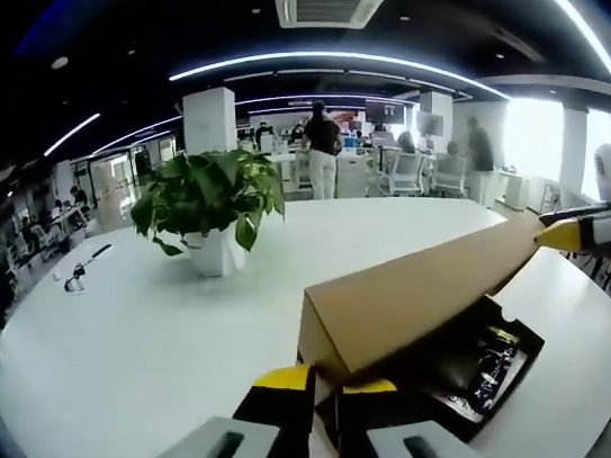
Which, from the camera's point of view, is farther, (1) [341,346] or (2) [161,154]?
(2) [161,154]

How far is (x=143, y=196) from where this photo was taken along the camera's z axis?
0.379m

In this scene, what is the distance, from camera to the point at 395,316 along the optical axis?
86 mm

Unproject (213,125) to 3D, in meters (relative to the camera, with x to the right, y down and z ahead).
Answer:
(-2.095, -2.361, 4.702)

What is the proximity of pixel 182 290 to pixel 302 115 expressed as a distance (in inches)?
237.78

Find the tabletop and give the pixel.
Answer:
(124, 346)

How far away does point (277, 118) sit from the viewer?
224.51 inches

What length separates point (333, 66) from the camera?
12.922 ft

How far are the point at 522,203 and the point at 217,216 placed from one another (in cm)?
486.5

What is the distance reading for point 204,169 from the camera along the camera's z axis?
0.399 metres

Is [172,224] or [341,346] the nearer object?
[341,346]

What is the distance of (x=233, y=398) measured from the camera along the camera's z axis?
0.820 ft

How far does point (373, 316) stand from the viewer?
0.284 feet

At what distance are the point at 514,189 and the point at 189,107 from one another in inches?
271.44

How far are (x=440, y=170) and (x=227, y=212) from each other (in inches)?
122.62

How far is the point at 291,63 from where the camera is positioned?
3.846 metres

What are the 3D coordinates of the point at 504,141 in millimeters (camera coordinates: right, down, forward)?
(4047, -2014, 3391)

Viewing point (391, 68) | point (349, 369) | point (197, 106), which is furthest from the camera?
point (197, 106)
